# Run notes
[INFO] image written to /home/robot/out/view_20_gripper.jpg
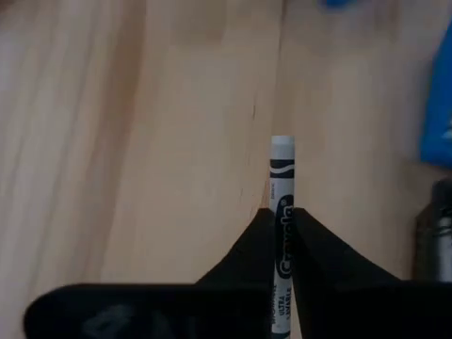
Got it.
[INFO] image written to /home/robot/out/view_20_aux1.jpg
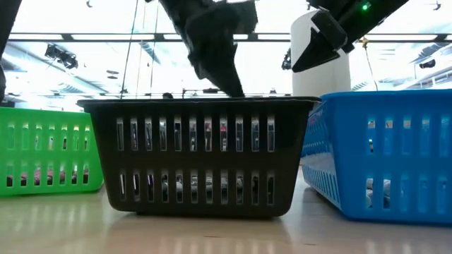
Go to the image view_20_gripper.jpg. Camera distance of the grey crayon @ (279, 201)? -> 0.103 m.
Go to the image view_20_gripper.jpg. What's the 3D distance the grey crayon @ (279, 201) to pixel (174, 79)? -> The distance is about 0.178 m.
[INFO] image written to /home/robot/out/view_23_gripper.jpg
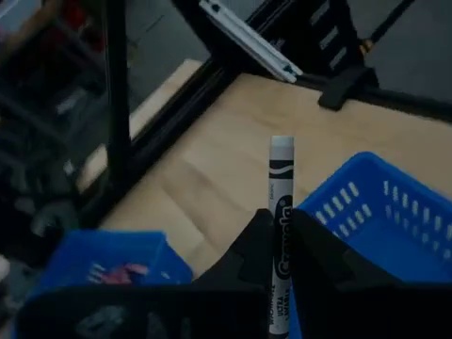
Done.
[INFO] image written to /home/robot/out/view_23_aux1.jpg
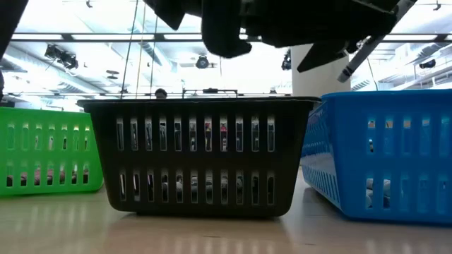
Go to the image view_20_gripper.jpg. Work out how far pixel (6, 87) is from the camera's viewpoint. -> Depth: 0.276 m.
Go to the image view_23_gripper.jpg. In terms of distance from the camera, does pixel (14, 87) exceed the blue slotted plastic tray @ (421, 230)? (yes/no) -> Yes
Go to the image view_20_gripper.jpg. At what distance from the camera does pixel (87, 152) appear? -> I'd say 0.248 m.
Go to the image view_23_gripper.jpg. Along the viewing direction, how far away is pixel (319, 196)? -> That's 0.188 m.
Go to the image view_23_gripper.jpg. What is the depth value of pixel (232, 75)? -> 0.435 m or so.
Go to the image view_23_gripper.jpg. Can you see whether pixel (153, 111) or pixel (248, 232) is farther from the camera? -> The farther one is pixel (153, 111).
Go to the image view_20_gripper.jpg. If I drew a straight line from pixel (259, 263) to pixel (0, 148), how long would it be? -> Looks like 0.275 m.
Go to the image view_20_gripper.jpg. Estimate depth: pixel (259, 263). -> Approximately 0.066 m.
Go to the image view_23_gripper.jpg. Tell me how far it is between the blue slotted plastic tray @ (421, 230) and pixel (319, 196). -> Around 0.063 m, point to point.
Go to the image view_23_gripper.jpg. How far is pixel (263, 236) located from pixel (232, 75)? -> About 0.386 m, straight-line.
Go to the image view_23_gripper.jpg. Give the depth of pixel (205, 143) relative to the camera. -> I'd estimate 0.391 m.
